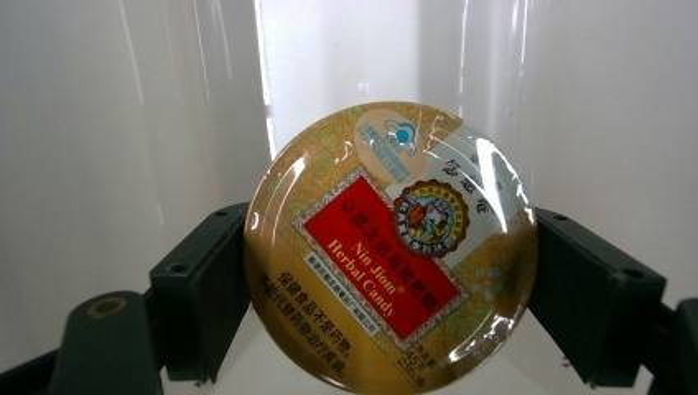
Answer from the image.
Based on this photo, what's the distance between the spot at pixel <652, 239> and the candy tin near <390, 247>? Round it.
Answer: About 20 centimeters
Camera-to-spot at pixel <652, 239> range? Round it.
Answer: About 20 centimeters
I'm trying to tell which is farther from the camera, the spot at pixel <122, 55> or the candy tin near <390, 247>.
Answer: The spot at pixel <122, 55>
